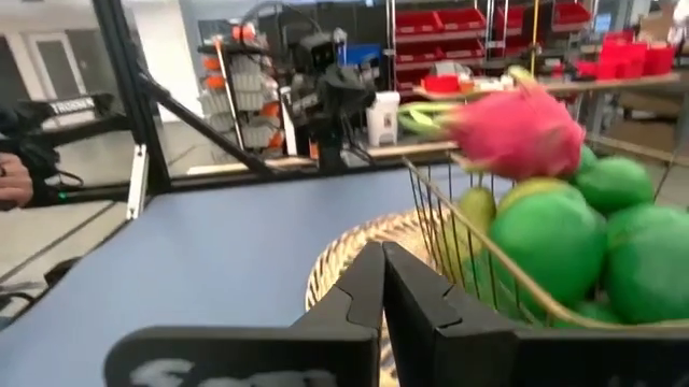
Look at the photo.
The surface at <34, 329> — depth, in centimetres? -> 34.8 centimetres
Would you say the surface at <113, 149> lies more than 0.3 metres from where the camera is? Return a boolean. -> true
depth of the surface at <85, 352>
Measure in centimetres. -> 31.4 centimetres
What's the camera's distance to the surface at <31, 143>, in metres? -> 0.647 metres
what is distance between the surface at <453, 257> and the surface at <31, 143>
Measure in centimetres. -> 77.7 centimetres
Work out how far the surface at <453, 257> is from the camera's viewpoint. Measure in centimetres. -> 33.2 centimetres
